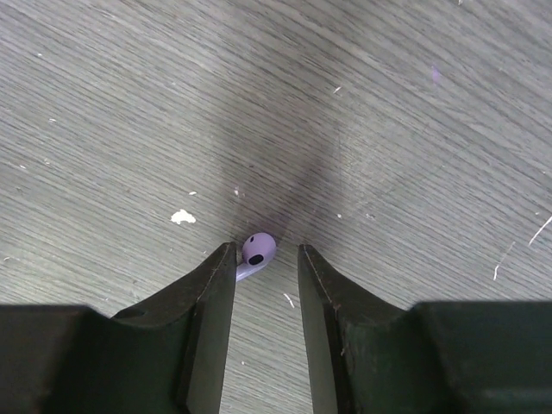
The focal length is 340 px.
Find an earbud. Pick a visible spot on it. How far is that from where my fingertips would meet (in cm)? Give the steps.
Where the fingertips would meet: pixel (266, 251), depth ≈ 14.9 cm
Earbud: pixel (260, 247), depth ≈ 14.5 cm
Forward = object depth - fingertip depth = 14.5 - 14.9 = -0.4 cm
Right of the fingertips ≈ -0.3 cm
Down from the fingertips ≈ -0.2 cm
Total distance = sqrt(forward^2 + right^2 + down^2) = sqrt((-0.4)^2 + (-0.3)^2 + (-0.2)^2) = 0.5 cm
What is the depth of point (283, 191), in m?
0.140
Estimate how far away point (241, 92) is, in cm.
12.4
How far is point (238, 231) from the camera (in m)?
0.149
